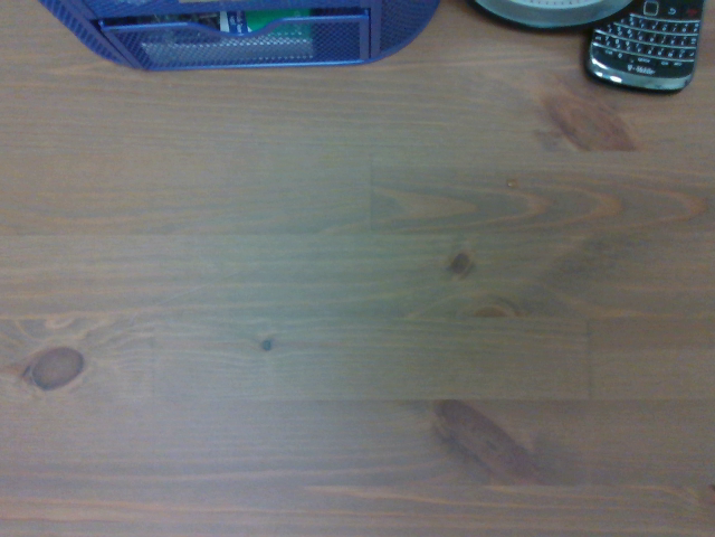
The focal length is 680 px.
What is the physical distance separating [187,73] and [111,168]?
0.07 meters

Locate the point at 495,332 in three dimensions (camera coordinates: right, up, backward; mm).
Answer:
(74, -38, -367)

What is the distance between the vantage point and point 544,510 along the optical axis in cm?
36.3

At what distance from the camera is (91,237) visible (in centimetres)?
36.9

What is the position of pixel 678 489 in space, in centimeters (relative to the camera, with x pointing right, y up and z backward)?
(17.0, -12.1, -36.3)

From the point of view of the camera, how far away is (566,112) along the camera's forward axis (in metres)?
0.37

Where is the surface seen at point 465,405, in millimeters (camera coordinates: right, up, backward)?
(57, -77, -365)

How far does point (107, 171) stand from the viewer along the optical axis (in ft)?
1.21

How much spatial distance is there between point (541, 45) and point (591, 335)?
6.28 inches

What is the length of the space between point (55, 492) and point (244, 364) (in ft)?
0.40

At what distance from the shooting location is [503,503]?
1.191ft

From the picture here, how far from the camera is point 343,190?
0.37 metres

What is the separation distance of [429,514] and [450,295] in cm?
11.6

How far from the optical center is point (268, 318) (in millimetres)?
367

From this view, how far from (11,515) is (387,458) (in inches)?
7.96

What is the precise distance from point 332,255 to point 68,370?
154 mm

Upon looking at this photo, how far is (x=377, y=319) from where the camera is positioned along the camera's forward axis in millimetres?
367

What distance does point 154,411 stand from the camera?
36.5 centimetres
